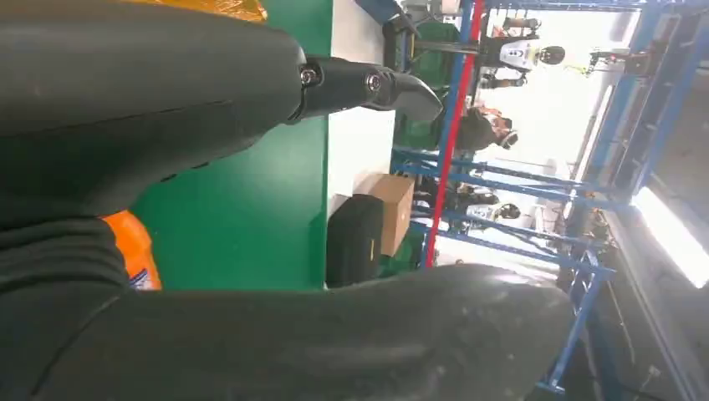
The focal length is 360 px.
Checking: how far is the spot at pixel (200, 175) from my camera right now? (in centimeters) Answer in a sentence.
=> Measured from the camera, the spot at pixel (200, 175) is 47.2cm away.
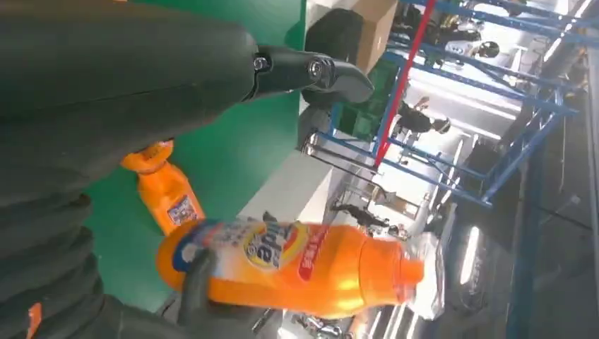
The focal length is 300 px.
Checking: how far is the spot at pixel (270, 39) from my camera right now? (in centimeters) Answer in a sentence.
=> Measured from the camera, the spot at pixel (270, 39) is 68.4cm away.
